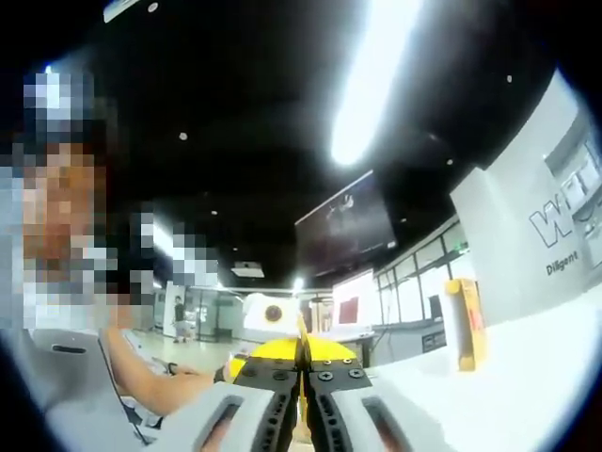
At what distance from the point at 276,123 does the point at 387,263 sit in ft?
15.130

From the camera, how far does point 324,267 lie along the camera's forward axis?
0.955 m

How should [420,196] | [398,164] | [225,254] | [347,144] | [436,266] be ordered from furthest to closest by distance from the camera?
1. [225,254]
2. [436,266]
3. [420,196]
4. [398,164]
5. [347,144]

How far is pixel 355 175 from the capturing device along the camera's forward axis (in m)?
2.467

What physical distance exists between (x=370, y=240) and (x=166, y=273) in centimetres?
574.9

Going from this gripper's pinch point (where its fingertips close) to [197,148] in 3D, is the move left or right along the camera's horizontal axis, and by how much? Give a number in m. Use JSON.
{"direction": "left", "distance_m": 1.288}

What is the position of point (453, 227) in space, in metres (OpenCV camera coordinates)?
(2.953, -0.340, 3.076)

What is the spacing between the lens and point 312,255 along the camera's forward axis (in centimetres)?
103.8

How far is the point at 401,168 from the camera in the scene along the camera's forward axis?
2322 mm

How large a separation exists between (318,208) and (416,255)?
424.2 cm

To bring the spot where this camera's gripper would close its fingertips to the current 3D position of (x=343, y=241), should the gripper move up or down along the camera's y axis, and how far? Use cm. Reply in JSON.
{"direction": "up", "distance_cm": 6.9}

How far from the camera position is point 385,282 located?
17.117ft

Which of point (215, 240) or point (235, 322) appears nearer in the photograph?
point (215, 240)

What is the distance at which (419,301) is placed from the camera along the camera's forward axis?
12.879 feet

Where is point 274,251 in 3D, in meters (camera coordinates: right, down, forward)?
(-0.619, 0.154, 4.208)

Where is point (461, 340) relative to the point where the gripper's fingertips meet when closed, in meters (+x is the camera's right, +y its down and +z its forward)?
(0.371, 0.176, 0.196)

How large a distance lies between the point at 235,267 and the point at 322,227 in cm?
439.7

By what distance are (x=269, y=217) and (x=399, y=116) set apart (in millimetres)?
2433

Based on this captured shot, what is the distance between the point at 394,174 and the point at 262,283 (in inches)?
174.92

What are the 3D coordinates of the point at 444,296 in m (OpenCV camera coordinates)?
(0.355, 0.129, 0.396)

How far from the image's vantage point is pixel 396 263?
4.974m

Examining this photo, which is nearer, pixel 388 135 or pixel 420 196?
pixel 388 135

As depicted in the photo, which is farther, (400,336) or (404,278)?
(404,278)

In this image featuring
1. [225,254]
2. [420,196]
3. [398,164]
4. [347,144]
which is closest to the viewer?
[347,144]

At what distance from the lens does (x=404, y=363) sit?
1.697 feet

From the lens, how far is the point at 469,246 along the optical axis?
6.894ft

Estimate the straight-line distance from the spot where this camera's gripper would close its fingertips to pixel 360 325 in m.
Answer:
0.673
